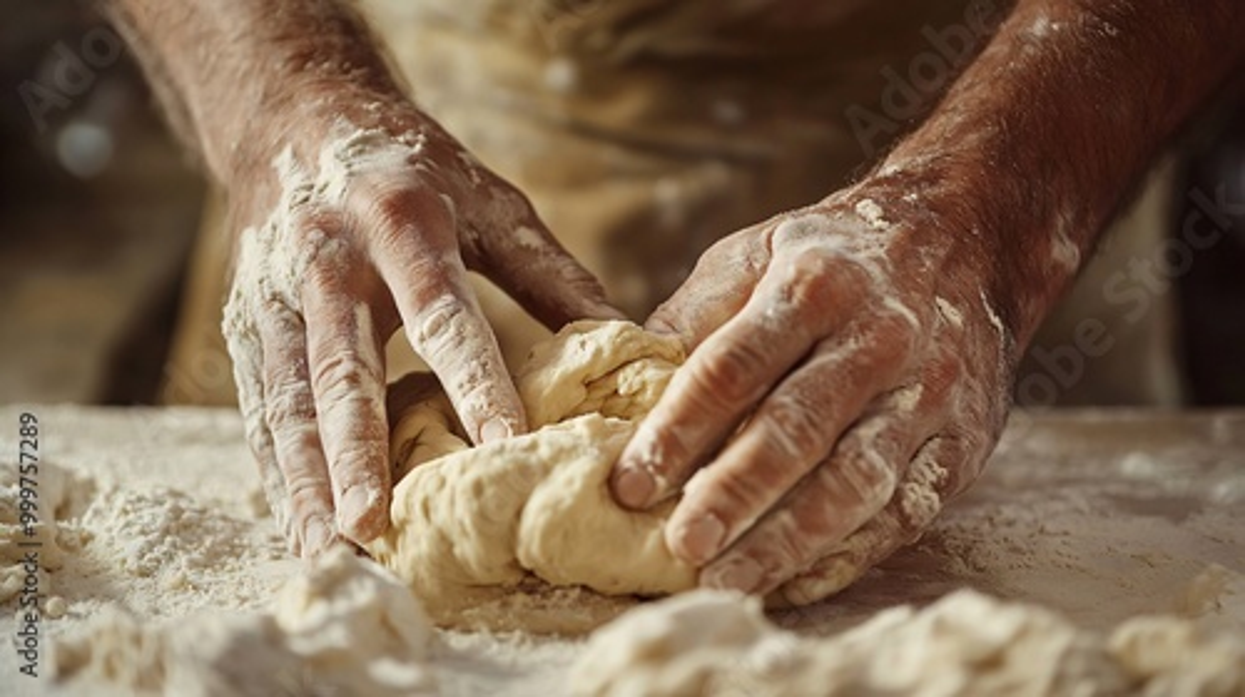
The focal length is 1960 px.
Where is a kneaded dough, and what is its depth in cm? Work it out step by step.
Position in the image: (534, 491)
Endpoints: (434, 621), (656, 337)
Apparent span = √((656 - 434)² + (621 - 337)²) = 360 px
True span ≈ 14.0 cm
Depth = focal length × true span / apparent span = 1960 × 14.0 / 360 = 76.2 cm
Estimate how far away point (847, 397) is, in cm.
75.3
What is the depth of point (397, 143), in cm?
86.9
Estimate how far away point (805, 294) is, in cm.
76.1
